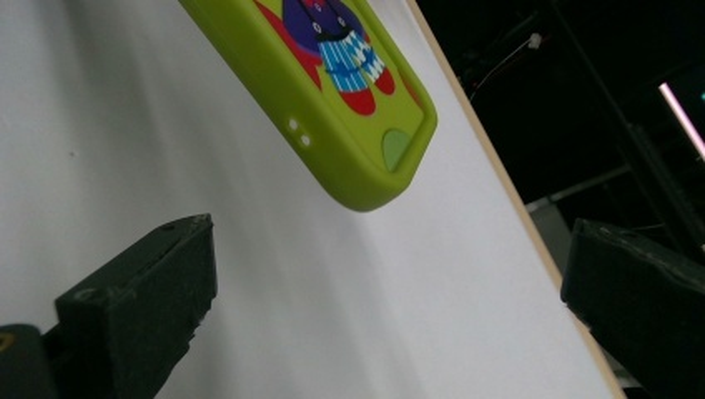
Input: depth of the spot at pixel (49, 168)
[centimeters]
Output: 12.2 centimeters
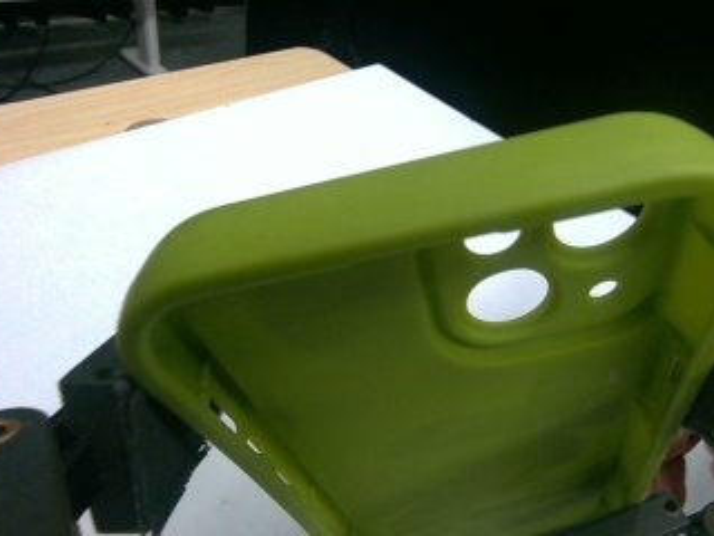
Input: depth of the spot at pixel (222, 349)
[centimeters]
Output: 7.4 centimeters
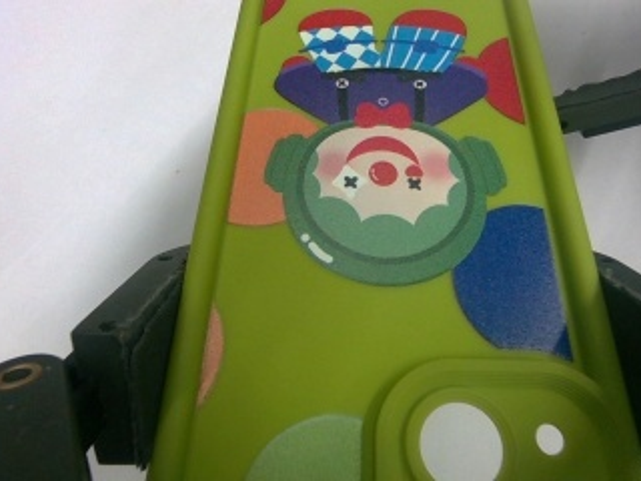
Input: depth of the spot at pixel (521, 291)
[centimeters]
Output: 7.0 centimeters
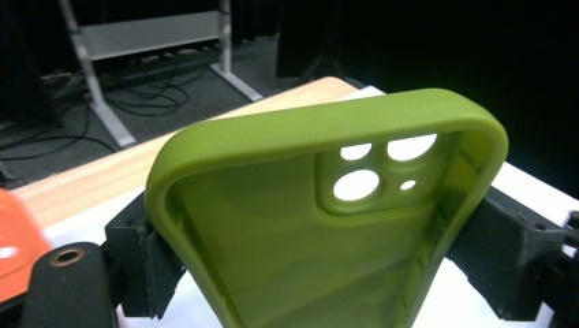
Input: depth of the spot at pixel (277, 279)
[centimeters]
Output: 9.6 centimeters
